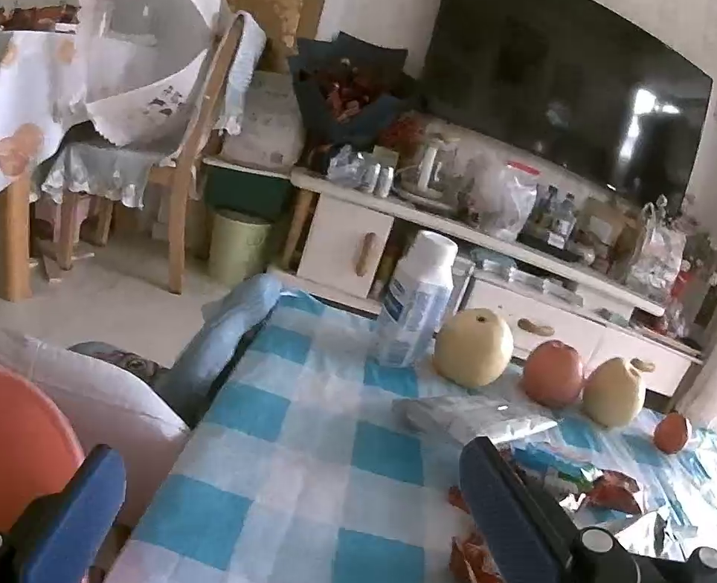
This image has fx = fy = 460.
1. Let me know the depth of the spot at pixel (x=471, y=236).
Roughly 56.0in
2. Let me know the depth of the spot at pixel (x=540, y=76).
Roughly 57.2in
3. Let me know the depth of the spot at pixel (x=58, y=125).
Roughly 37.3in
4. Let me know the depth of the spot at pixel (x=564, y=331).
Roughly 59.3in
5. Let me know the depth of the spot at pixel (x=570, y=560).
Roughly 2.6in
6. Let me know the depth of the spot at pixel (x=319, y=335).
Roughly 18.5in
